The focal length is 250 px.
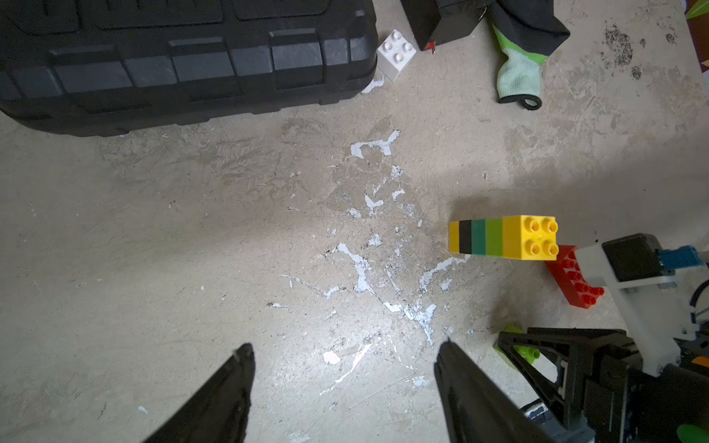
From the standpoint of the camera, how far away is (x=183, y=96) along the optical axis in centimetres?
18.3

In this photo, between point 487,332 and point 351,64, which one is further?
point 487,332

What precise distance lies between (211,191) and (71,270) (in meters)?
0.126

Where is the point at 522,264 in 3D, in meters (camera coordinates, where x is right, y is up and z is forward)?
(0.204, -0.053, 0.297)

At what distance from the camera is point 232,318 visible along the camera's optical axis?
231mm

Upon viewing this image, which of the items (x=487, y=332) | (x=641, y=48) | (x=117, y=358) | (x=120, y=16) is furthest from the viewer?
(x=641, y=48)

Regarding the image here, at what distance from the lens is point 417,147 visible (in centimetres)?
28.1

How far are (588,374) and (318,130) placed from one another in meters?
0.298

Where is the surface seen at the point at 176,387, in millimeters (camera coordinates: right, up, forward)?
(-155, -140, 219)

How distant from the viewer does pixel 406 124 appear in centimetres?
28.0

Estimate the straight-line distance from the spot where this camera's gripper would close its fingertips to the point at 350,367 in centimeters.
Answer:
17.9

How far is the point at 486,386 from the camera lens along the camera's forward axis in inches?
2.79

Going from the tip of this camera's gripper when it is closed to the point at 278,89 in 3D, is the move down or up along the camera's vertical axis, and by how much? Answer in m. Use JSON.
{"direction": "up", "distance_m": 0.149}

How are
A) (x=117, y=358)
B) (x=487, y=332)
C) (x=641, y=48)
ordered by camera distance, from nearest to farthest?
(x=117, y=358) → (x=487, y=332) → (x=641, y=48)

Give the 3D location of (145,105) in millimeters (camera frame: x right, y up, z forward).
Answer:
(-151, 77, 181)

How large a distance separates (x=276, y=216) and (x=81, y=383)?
0.202 metres

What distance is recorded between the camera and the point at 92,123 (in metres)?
0.183

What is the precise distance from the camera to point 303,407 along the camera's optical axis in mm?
238

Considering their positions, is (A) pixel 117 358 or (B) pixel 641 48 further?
(B) pixel 641 48

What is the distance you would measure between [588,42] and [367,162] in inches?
14.38

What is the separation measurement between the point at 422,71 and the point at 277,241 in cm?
24.4

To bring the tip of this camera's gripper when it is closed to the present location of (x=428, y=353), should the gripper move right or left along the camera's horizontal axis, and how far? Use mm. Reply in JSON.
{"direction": "right", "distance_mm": 82}

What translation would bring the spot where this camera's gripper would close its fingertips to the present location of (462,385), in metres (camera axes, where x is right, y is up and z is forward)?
(0.035, 0.000, -0.016)

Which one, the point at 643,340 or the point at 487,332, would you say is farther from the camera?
the point at 487,332

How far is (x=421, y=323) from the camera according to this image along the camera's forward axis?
0.267 m

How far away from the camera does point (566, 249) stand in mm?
295

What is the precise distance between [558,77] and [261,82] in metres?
0.379
